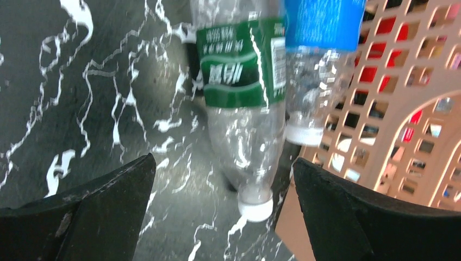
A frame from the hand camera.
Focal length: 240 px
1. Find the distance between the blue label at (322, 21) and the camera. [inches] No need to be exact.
Approx. 6 inches.
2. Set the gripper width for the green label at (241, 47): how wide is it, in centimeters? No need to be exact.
Approx. 6 centimeters.
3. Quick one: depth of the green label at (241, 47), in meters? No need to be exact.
Approx. 0.14 meters.
